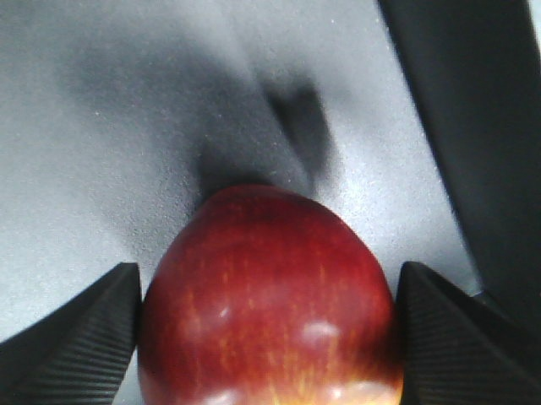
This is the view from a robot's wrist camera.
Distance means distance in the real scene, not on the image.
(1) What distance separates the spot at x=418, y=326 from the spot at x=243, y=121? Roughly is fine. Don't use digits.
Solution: Three inches.
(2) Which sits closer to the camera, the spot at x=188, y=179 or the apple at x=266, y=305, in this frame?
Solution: The apple at x=266, y=305.
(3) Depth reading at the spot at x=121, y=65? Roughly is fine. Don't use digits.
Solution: Five inches.
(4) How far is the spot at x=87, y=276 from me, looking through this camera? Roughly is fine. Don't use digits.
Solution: Six inches.
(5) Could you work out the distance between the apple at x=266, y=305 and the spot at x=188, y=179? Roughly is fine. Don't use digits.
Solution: Three inches.
